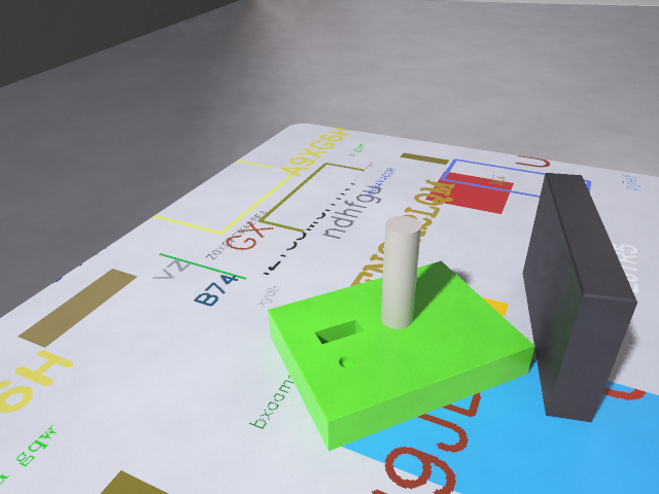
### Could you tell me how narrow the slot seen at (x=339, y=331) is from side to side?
9 millimeters

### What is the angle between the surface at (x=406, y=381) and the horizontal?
0°

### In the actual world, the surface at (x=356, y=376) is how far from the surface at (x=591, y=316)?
99 millimeters

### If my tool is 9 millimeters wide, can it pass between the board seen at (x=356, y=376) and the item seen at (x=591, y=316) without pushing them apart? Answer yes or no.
no

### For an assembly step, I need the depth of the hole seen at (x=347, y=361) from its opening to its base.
4 millimeters

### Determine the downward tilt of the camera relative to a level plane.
33°

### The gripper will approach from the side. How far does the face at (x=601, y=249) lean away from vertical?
90°

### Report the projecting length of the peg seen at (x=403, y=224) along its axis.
55 millimeters

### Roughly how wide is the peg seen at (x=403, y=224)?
16 millimeters

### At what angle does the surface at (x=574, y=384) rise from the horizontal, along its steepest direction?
90°

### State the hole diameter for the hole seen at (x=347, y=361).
8 millimeters

